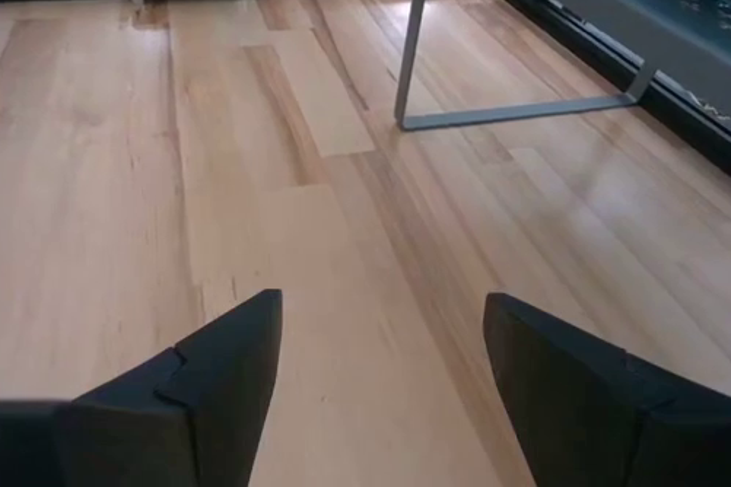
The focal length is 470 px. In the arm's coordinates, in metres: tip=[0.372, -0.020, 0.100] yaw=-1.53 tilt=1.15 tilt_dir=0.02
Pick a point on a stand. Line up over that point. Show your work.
Stand: pixel (512, 113)
Going straight down, the gripper lands at: (358, 476)
Offset right in the picture ≈ 0.128 m
Offset up in the picture ≈ 0.277 m
Picture right, in the arm's axes = (cos(yaw), sin(yaw)) = (cos(-1.53), sin(-1.53)) = (0.041, -0.999)
Picture up, in the arm's axes = (-sin(yaw), cos(yaw)) = (0.999, 0.041)
Move = offset right * picture right + offset up * picture up = 0.128 * (0.041, -0.999) + 0.277 * (0.999, 0.041) = (0.282, -0.117) m
Goal = tip + move = (0.372, -0.020) + (0.282, -0.117) = (0.654, -0.137) m
Distance to move = sqrt(0.282^2 + (-0.117)^2) = 0.305 m
Already lined up (within 0.02 m)? 0.305 >= 0.02, so no
